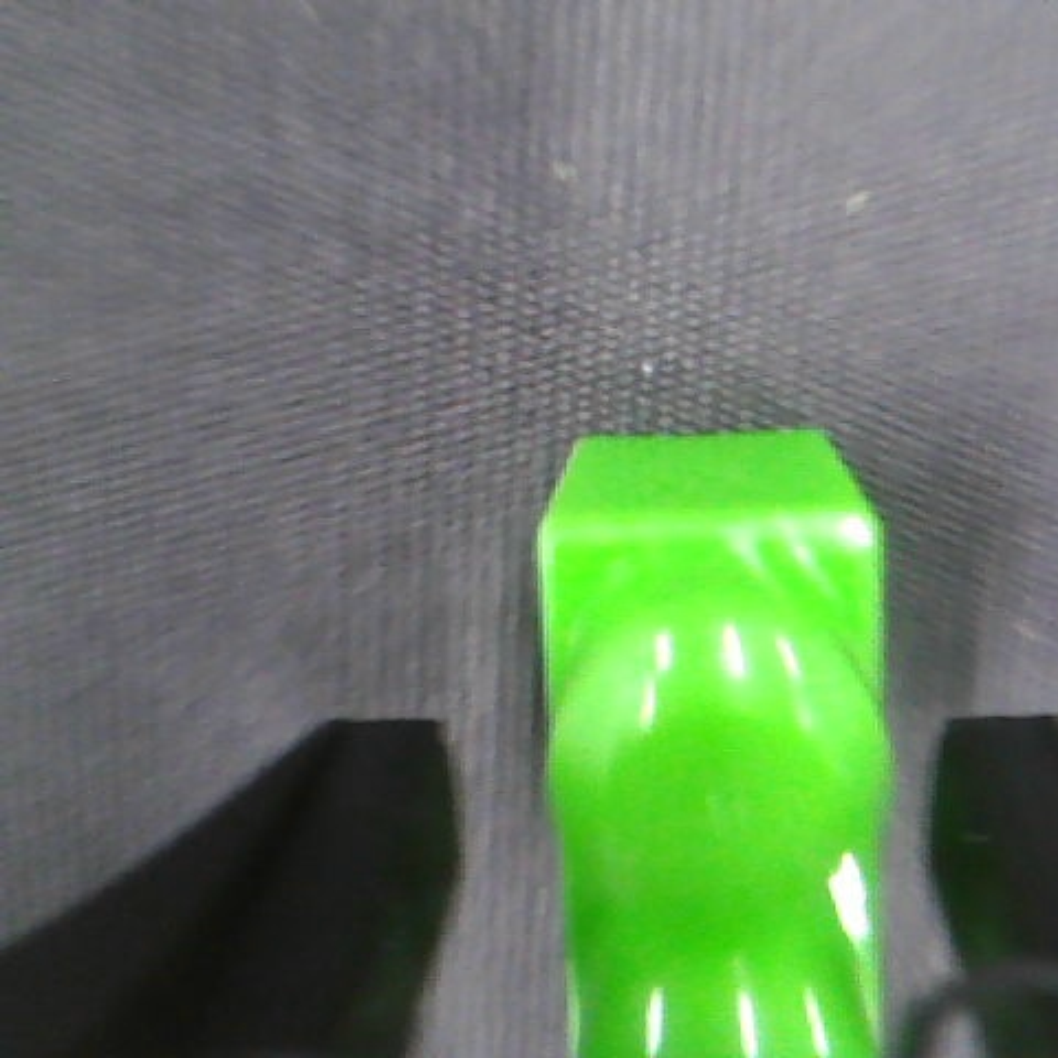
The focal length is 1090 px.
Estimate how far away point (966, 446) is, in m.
0.133
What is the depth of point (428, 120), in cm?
12.3
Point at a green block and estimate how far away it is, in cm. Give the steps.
Location: (713, 563)
Endpoints: (550, 754), (885, 741)
Span in the image = √((885 − 550)² + (754 − 741)²) = 335 px
True span ≈ 3.0 cm
Distance from the camera = focal length × true span ÷ span in the image = 1090 × 3.0 ÷ 335 = 9.8 cm
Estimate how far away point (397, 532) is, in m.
0.135
